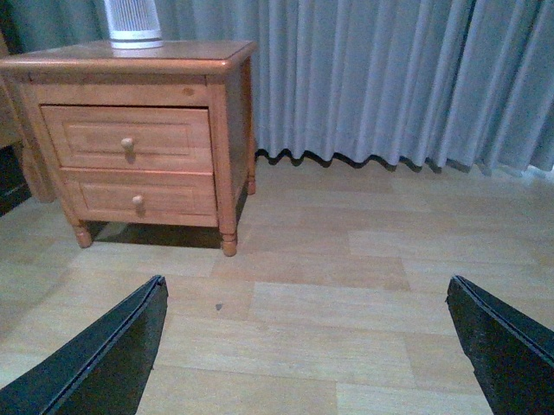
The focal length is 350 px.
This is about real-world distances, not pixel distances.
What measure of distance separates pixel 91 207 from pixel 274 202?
0.58 meters

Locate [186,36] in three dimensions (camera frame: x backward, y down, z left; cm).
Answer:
(-106.5, -54.5, 28.2)

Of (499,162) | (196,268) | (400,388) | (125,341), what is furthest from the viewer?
(499,162)

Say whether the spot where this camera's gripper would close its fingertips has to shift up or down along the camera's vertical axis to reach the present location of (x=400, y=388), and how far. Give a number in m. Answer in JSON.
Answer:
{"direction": "down", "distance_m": 0.298}

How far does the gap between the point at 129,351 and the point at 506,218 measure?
129.6 centimetres

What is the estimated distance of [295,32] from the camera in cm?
108.3

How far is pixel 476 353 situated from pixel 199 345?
2.241ft

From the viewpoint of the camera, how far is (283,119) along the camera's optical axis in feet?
4.09

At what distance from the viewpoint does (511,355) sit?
0.08 meters

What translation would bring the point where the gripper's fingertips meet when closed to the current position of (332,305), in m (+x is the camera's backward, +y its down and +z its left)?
(-0.696, 0.195, -0.120)

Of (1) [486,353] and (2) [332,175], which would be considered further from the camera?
(2) [332,175]

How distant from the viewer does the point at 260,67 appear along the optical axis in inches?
44.93

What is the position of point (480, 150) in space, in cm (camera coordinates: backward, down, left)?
(-129.8, -23.5, -77.3)

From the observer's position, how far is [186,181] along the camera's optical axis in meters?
0.82

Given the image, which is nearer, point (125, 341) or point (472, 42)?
point (125, 341)

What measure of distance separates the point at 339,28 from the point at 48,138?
863 mm

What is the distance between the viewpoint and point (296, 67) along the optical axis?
1.12 meters

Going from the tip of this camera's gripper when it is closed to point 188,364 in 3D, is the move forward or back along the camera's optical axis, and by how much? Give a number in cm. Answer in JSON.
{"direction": "forward", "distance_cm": 55.6}

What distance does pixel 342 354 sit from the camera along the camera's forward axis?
26.90 inches

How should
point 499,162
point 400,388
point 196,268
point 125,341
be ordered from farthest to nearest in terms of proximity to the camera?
point 499,162, point 196,268, point 400,388, point 125,341

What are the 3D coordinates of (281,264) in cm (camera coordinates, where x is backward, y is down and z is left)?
(-92.5, 14.3, -1.2)

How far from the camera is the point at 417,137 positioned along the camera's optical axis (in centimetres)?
124.8

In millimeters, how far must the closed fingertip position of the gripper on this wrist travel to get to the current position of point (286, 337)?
663

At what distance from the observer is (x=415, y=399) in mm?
601

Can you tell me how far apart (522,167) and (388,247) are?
66.5 cm

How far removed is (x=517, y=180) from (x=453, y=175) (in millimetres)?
235

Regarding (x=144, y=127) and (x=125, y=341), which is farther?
(x=144, y=127)
